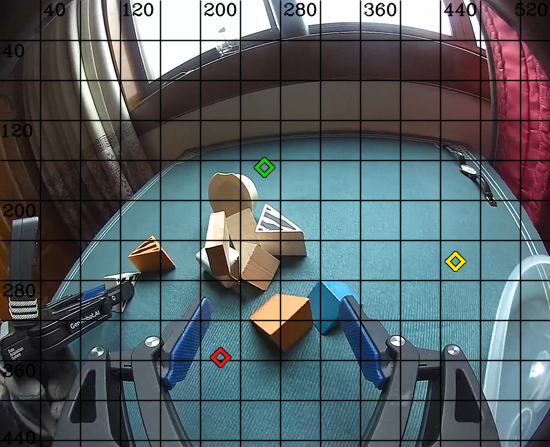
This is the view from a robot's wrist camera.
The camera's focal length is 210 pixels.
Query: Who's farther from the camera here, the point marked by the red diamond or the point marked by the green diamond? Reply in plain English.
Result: The point marked by the green diamond, by depth.
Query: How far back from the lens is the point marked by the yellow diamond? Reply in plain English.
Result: 14.1 cm.
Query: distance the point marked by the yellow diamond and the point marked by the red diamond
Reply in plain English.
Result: About 21.6 cm.
